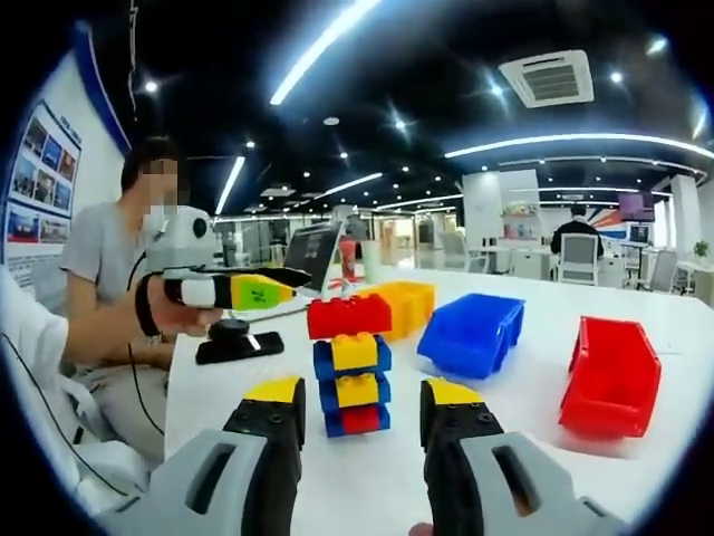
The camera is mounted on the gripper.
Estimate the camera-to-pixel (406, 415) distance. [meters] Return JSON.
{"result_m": 0.22}

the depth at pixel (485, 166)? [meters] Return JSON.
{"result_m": 4.33}

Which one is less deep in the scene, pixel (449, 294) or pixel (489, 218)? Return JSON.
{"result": "pixel (449, 294)"}

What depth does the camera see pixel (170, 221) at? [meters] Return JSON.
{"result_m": 0.18}

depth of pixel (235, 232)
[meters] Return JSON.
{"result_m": 5.03}

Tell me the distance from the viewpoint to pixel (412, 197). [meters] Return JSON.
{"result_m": 4.92}

